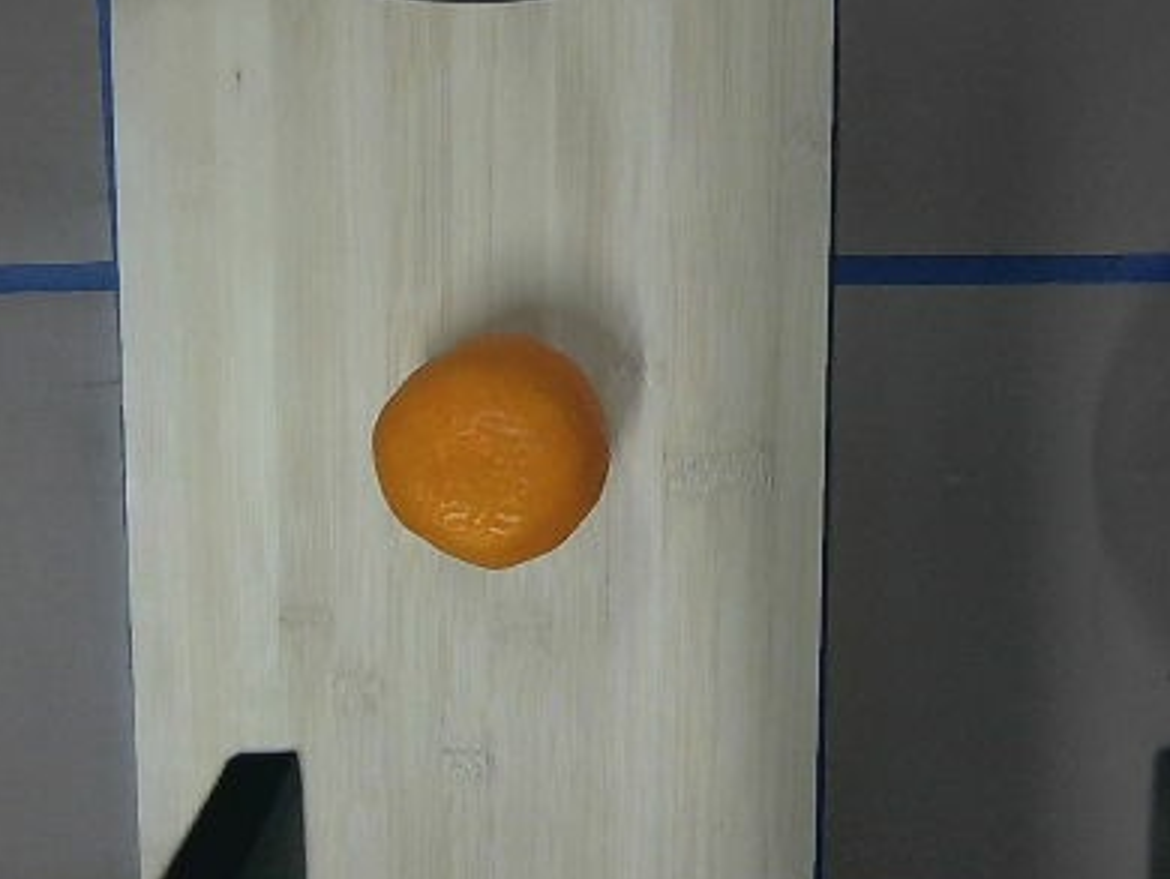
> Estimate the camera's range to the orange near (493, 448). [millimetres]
Close to 408 mm.
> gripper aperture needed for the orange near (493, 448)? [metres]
Close to 0.069 m.
